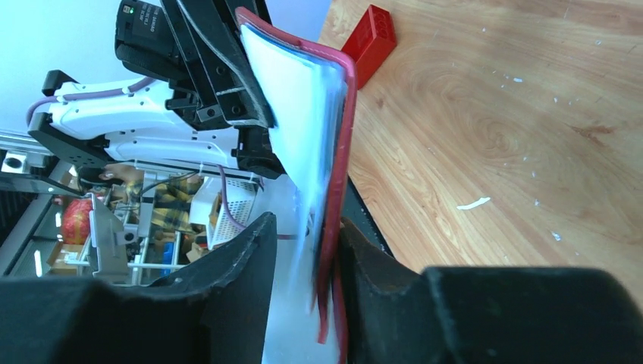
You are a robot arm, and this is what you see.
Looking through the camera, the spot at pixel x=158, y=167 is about 33.5 inches away.
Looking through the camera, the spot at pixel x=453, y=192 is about 11.9 inches away.
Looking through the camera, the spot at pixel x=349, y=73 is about 4.7 inches away.
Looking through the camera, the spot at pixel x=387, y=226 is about 15.3 inches away.
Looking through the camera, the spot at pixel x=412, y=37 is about 15.7 inches away.
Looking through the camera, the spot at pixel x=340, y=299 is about 4.6 inches away.
